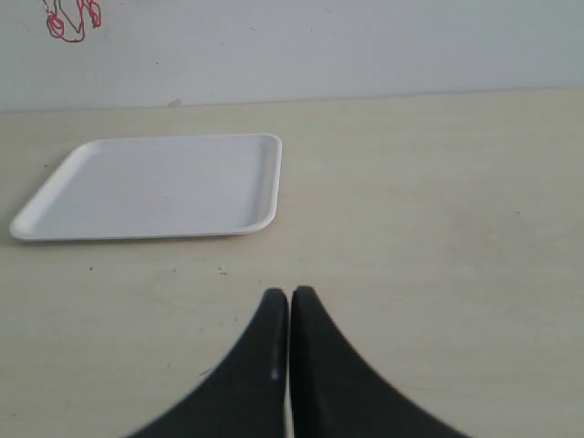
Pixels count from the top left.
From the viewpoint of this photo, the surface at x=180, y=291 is 0.367 m away.
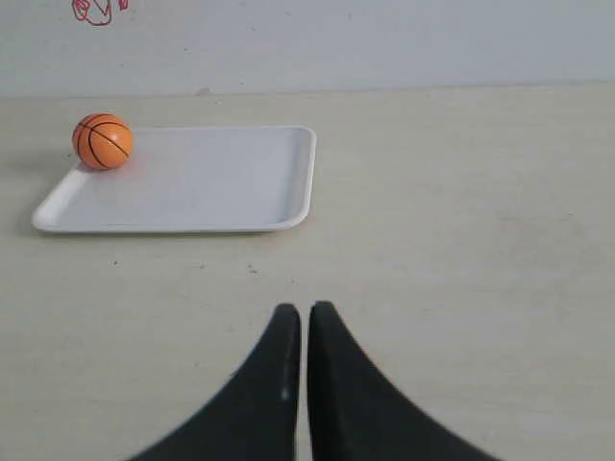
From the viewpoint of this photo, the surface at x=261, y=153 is 0.530 m away.
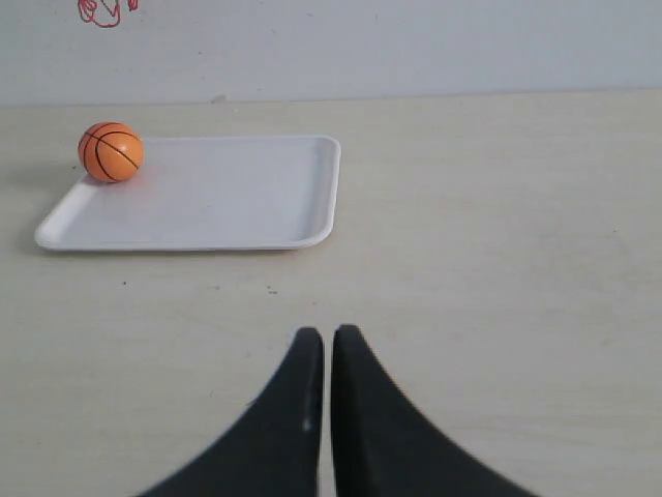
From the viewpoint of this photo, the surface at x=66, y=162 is 0.568 m away.
